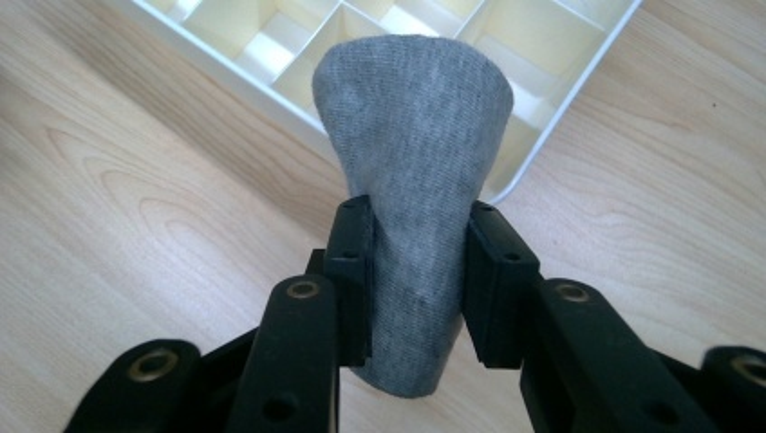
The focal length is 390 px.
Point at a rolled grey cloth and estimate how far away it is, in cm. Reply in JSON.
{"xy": [411, 208], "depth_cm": 8.9}
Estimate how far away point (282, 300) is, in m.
0.07
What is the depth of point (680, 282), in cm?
21.8
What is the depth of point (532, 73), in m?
0.24
